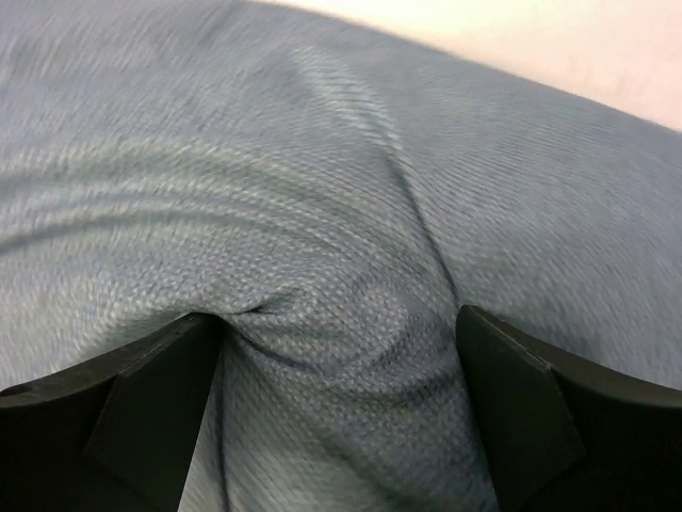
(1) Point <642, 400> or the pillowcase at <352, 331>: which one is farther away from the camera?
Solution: the pillowcase at <352, 331>
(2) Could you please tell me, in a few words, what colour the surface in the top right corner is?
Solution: Pale pinkish-white
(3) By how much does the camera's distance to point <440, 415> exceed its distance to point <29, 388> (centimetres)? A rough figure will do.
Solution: 5 cm
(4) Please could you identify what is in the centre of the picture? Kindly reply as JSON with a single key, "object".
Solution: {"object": "wrinkled fabric"}
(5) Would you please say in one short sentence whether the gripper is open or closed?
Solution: The gripper is partly open, with a bunched fold between its fingers.
